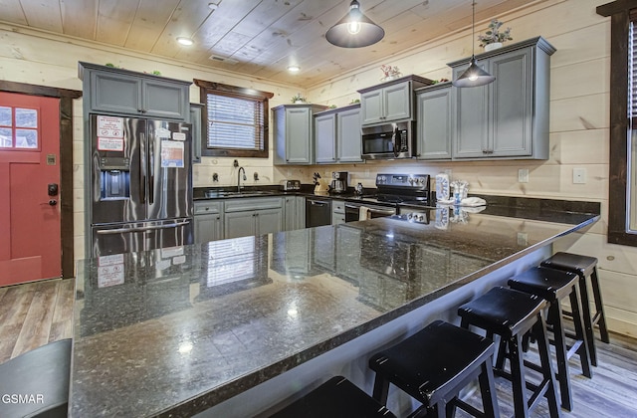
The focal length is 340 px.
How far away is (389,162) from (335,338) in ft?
12.6

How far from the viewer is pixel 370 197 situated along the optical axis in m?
4.18

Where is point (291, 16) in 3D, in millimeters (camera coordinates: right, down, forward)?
(-254, -1790, 3160)

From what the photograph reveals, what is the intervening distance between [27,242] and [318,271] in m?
3.93

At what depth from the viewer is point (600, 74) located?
260 cm

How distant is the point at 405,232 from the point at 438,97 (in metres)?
2.21

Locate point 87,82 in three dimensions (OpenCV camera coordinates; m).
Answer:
(-2.24, -1.23, 3.29)

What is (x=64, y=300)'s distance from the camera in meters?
3.21

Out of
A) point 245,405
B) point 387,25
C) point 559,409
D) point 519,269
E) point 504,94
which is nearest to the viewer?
point 245,405

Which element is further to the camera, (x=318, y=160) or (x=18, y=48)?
(x=318, y=160)

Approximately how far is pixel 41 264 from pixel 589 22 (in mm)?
5573

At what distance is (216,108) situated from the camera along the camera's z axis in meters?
4.80

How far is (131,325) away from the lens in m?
0.72

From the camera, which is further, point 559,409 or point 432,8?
point 432,8

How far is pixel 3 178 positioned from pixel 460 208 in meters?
4.43

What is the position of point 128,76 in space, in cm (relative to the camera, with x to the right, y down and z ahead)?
(-194, -136, 348)

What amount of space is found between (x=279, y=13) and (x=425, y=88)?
5.26 feet

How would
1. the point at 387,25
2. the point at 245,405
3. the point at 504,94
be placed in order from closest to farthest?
the point at 245,405 → the point at 504,94 → the point at 387,25

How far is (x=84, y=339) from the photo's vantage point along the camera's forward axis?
66 cm

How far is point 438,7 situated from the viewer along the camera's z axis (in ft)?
9.89

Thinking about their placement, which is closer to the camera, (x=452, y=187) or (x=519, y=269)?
(x=519, y=269)

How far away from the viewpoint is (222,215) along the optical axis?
4.22 meters

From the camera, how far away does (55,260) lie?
3.70m
